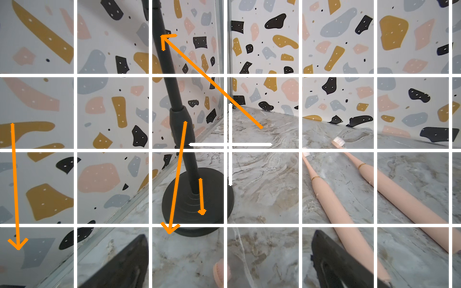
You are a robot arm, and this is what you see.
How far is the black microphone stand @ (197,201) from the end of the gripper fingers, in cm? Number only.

15.6

